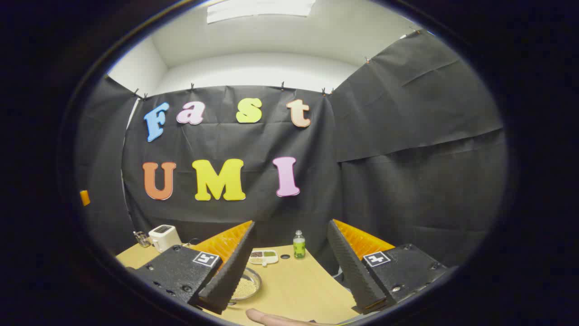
| the point at (170, 121) depth value | 31 inches |
| the point at (256, 126) depth value | 40 inches |
| the point at (255, 102) depth value | 41 inches |
| the point at (329, 134) depth value | 46 inches |
| the point at (304, 186) depth value | 42 inches |
